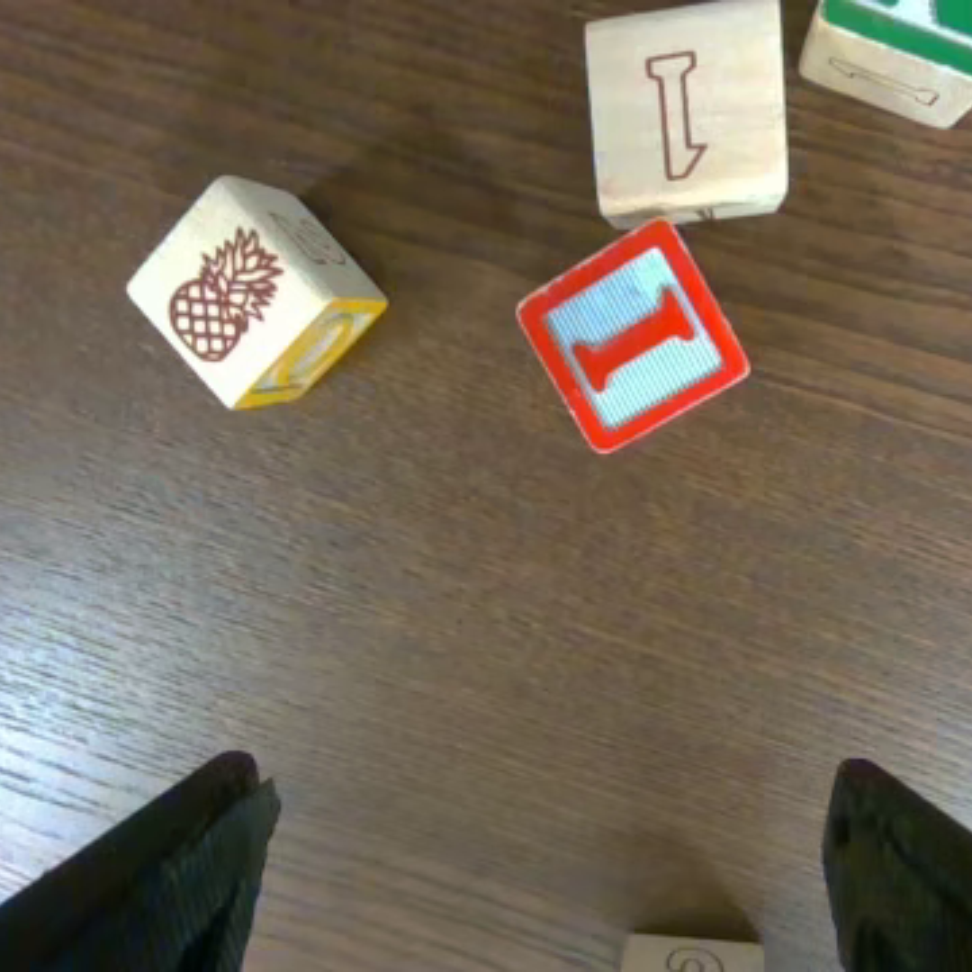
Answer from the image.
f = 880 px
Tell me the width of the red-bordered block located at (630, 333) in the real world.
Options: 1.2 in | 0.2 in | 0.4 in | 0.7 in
1.2 in
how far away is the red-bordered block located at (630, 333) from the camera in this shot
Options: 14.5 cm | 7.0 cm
14.5 cm
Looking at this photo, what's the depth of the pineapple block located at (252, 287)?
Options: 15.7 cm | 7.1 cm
15.7 cm
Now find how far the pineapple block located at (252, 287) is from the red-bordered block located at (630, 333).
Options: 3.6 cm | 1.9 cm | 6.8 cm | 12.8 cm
6.8 cm
